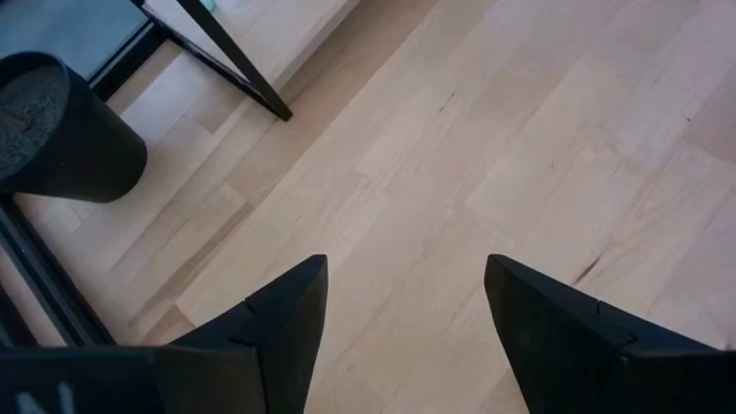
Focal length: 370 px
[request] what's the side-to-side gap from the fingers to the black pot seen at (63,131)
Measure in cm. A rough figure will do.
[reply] Left 25 cm.
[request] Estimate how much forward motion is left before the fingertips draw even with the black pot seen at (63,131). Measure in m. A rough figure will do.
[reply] About 0.19 m.
